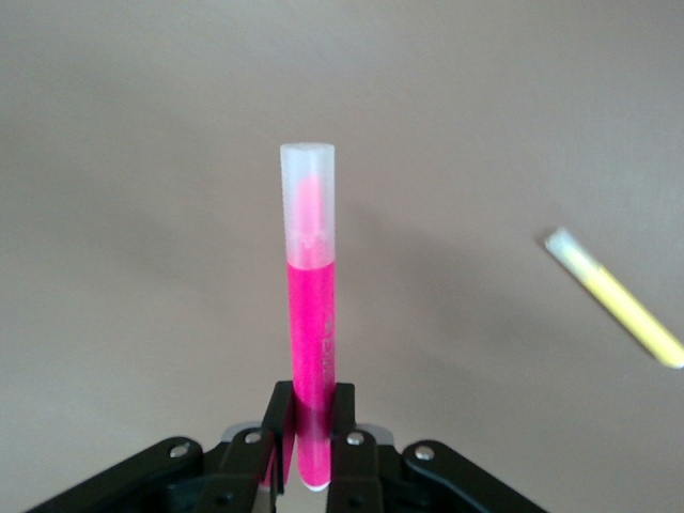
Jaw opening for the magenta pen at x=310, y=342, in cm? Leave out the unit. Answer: 1.5
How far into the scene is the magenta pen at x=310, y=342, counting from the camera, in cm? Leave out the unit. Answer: 13.6
